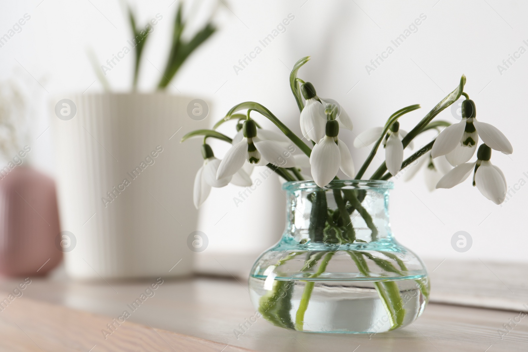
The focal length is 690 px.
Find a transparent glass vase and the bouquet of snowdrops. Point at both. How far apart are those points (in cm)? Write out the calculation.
Transparent glass vase: pixel (339, 264), depth ≈ 29.1 cm
Bouquet of snowdrops: pixel (348, 199), depth ≈ 30.2 cm
Difference in the image plane ≈ 2.7 cm
Depth difference = 30.2 − 29.1 = 1.1 cm
Total distance = √(difference in the image plane² + depth difference²) = √(2.7² + 1.1²) = 2.9 cm
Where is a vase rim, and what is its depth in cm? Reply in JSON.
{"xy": [342, 184], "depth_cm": 29.9}
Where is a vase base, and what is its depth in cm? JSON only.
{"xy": [339, 303], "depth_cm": 28.6}
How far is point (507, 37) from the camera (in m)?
0.44
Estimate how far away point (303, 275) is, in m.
0.29
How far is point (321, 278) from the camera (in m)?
0.29
